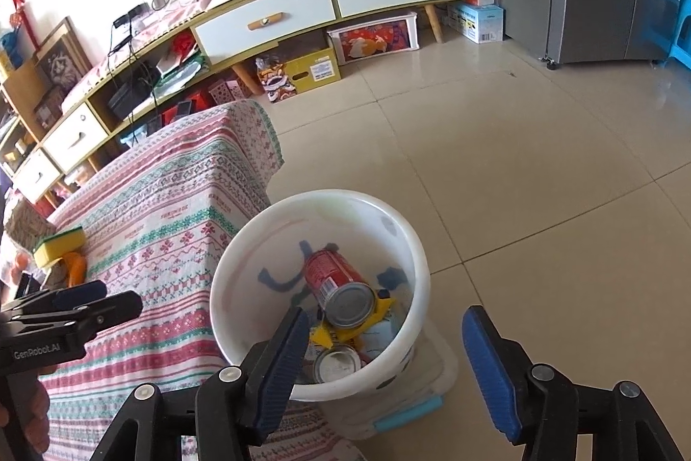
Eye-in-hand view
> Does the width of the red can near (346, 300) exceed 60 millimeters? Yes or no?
no
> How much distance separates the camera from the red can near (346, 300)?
The red can near (346, 300) sits about 28.8 centimeters away.
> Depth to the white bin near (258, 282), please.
I'd estimate 30.8 centimeters.
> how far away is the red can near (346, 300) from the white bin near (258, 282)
I get 10.0 centimeters.
